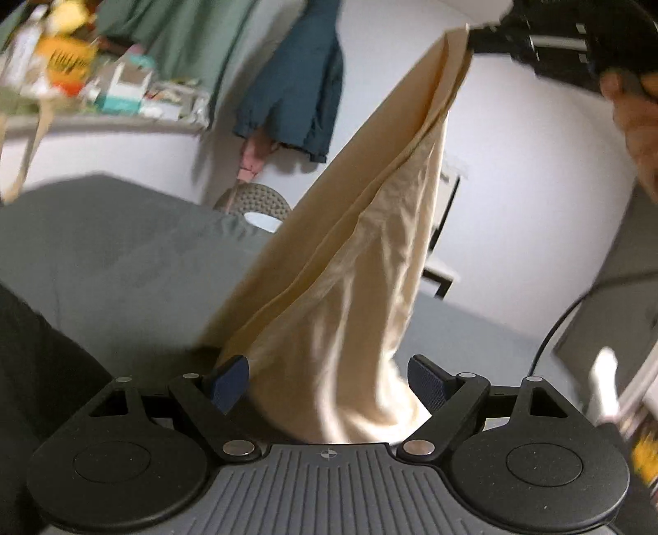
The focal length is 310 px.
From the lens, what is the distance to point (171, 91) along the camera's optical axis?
0.928 m

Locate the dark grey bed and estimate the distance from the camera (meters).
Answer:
(123, 263), 0.344 meters

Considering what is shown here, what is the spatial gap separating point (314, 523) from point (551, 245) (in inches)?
98.21

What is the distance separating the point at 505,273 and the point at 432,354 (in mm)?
1828

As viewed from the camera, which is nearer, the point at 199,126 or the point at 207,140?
the point at 199,126

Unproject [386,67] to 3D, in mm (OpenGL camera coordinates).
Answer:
(329, 1248, -1403)

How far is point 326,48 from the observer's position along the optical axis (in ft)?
3.706

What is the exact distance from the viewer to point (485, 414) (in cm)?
9.0

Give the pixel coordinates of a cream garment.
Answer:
(350, 268)

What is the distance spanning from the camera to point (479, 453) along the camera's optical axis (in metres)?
0.057

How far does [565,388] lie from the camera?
0.621 m

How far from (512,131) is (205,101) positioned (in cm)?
177.3

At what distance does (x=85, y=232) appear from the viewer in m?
0.353

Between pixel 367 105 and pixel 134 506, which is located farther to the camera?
pixel 367 105

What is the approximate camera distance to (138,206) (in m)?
0.509

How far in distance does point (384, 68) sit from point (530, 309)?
2.019 meters

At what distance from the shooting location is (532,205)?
173.9cm

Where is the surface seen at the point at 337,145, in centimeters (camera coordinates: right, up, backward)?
(5.0, 80.3, -160.2)

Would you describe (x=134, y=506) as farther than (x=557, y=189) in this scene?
No
